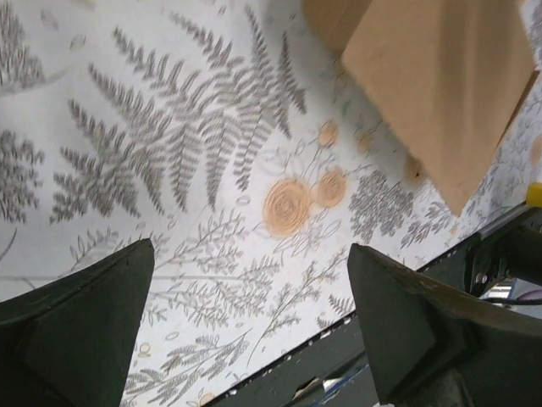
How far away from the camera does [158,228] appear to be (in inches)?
7.50

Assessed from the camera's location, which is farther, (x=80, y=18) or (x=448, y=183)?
(x=448, y=183)

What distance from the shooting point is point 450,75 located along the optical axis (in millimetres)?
230

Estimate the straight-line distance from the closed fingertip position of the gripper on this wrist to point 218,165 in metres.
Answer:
0.072

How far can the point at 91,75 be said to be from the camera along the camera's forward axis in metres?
0.156

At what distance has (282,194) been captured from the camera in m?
0.237

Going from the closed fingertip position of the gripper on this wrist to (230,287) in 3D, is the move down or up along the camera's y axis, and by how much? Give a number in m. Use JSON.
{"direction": "down", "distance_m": 0.032}

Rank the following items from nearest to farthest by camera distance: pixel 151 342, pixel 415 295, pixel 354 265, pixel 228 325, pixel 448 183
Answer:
1. pixel 415 295
2. pixel 354 265
3. pixel 151 342
4. pixel 228 325
5. pixel 448 183

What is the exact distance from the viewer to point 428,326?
0.083m

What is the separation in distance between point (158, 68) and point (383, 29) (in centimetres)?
11.3

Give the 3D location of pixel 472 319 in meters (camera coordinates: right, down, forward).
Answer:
(0.040, 0.023, 0.074)

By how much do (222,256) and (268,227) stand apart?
36mm

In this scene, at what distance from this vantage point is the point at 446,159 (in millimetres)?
249

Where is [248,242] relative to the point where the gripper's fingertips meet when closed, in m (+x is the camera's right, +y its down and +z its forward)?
(-0.006, 0.004, 0.080)

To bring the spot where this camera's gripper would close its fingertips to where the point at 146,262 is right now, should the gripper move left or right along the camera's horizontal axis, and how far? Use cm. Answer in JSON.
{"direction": "left", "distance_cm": 4.0}

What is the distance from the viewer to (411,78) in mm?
208

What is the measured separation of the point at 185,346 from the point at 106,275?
13.3 centimetres

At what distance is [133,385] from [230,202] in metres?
0.118

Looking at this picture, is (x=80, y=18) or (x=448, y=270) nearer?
(x=80, y=18)

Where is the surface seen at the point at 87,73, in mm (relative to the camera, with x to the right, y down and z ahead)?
(-80, -57, 155)

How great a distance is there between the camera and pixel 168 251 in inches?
7.73

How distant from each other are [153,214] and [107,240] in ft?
0.084

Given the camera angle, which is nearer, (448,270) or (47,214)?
(47,214)

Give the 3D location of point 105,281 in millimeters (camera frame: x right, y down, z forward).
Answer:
(-47, 22, 100)

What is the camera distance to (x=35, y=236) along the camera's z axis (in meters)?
0.156

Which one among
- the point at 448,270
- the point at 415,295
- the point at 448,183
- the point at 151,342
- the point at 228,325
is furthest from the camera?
the point at 448,270

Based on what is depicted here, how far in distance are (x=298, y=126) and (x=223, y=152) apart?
5.6cm
